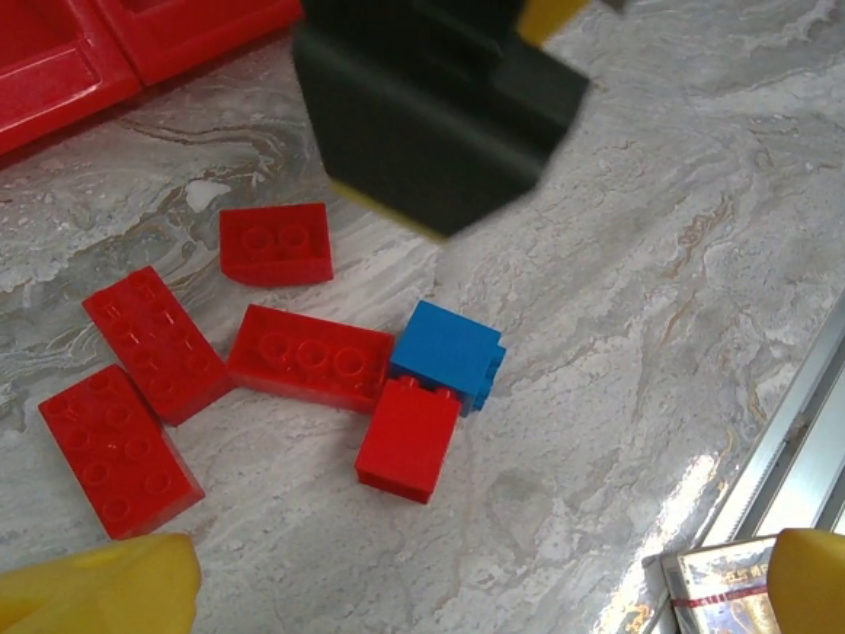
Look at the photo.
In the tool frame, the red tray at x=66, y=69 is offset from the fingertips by 19.1cm to the left, 7.6cm up and 21.9cm forward.
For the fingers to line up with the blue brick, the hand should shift 1.5cm to the left.
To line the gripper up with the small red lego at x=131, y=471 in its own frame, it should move 13.3cm to the left and 6.3cm down.
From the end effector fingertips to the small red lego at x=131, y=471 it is 18.0cm.
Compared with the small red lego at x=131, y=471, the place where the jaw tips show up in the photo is lower.
